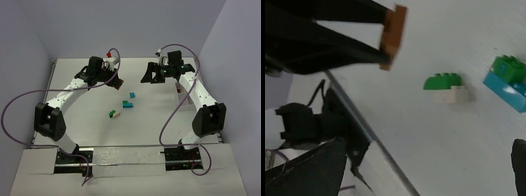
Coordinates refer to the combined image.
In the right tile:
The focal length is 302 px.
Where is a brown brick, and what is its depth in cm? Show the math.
Position in the image: (393, 36)
Endpoints: (381, 35), (401, 39)
Apparent size = √((401 − 381)² + (39 − 35)²) = 20 px
Physical size ≈ 1.5 cm
Depth = focal length × physical size ÷ apparent size = 302 × 1.5 ÷ 20 = 22.6 cm
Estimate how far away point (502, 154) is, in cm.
39.6
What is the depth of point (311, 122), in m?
0.59
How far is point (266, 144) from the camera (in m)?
0.53
